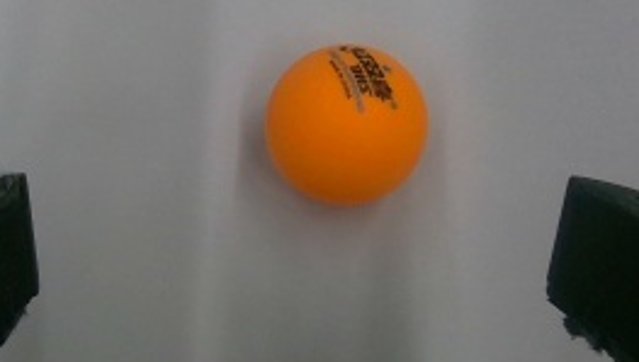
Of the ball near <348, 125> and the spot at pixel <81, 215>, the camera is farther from the spot at pixel <81, 215>.
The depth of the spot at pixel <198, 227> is 15.3 centimeters.
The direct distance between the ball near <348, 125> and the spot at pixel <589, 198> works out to 4.9 centimeters.
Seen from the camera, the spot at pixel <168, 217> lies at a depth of 15.3 centimeters.
